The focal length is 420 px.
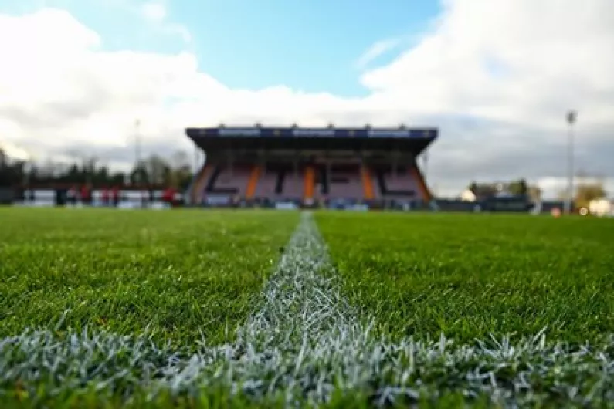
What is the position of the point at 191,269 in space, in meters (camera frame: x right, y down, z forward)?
(-0.61, 0.35, 2.22)

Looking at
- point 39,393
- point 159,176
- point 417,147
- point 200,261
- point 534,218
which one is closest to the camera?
point 39,393

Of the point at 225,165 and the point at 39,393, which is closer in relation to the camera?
the point at 39,393

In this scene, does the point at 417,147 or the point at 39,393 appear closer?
the point at 39,393

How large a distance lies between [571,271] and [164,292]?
7.35 ft

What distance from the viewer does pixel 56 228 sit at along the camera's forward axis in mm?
5949

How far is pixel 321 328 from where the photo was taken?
1.24 m

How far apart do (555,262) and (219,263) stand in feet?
7.32

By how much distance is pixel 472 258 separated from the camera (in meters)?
2.95

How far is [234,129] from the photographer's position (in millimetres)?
33750

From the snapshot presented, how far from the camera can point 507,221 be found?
1292 cm

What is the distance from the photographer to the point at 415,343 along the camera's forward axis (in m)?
1.06

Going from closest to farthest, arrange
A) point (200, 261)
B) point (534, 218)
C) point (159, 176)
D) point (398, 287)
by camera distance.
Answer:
point (398, 287) → point (200, 261) → point (534, 218) → point (159, 176)

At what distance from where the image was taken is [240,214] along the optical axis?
14.6 metres

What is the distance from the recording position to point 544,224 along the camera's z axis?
10547mm

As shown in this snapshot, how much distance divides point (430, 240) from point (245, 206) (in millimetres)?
29171

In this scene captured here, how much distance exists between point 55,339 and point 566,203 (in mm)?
47188

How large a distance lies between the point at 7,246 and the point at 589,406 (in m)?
3.85

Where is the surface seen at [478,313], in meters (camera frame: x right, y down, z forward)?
(0.56, 0.36, 1.38)

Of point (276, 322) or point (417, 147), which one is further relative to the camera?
point (417, 147)

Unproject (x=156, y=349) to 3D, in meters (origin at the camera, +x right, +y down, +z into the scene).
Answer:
(-0.36, 0.35, 1.01)

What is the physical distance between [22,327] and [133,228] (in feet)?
18.2

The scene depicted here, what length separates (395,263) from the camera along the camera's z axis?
8.48 feet
